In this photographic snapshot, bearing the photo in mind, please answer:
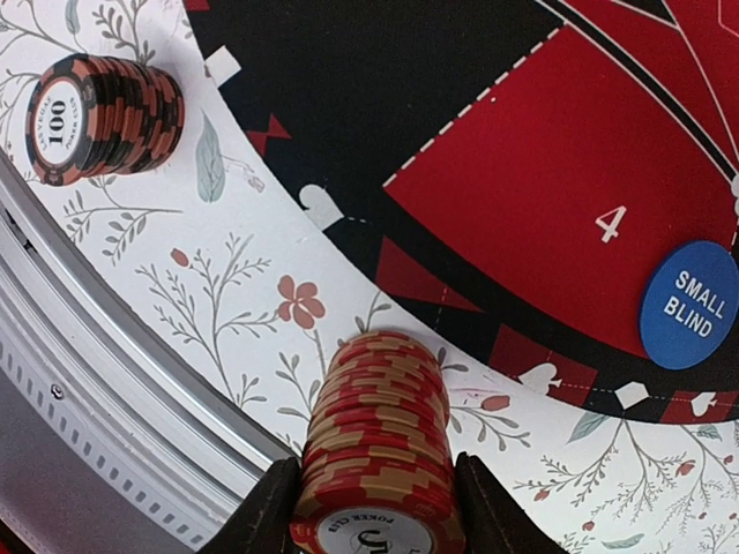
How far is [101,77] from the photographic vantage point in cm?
8.4

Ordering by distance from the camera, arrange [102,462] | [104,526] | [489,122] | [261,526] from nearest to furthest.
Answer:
[261,526]
[489,122]
[102,462]
[104,526]

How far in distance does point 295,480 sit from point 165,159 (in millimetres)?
113

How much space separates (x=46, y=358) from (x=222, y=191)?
15.5cm

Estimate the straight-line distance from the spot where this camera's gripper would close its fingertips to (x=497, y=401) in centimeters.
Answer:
6.0

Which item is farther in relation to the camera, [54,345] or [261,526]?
[54,345]

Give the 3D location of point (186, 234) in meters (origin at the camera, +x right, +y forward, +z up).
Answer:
(-0.067, 0.131, 0.014)

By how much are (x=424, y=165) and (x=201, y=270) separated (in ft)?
0.283

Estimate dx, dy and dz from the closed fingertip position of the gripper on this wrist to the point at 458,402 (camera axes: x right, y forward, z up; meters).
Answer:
(0.030, 0.043, 0.006)

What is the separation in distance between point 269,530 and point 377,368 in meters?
0.054

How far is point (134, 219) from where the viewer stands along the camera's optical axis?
0.435ft

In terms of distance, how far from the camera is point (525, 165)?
0.351 feet

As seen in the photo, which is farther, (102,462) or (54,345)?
(102,462)

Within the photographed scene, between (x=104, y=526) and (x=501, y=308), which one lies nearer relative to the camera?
(x=501, y=308)

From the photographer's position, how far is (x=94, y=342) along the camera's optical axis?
0.154 metres

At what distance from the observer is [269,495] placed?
2.85 inches

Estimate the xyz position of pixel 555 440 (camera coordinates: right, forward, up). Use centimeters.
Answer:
(7.3, 13.6, -6.6)

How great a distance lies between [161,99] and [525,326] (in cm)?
14.0

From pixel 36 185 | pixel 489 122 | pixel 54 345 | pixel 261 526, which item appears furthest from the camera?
pixel 54 345

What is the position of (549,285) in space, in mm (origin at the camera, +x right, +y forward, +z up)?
(56, 116, -4)

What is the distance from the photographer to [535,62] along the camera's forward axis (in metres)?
0.097

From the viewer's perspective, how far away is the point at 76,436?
180 mm

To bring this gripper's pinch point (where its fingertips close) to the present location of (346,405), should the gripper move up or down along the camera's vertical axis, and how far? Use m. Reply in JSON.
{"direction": "up", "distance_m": 0.020}

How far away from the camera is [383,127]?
11.0 cm

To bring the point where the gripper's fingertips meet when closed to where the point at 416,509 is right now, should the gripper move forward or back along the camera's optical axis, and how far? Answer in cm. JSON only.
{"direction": "back", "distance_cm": 2.5}

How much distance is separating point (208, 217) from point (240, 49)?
2.29 inches

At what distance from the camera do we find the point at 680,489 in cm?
13.7
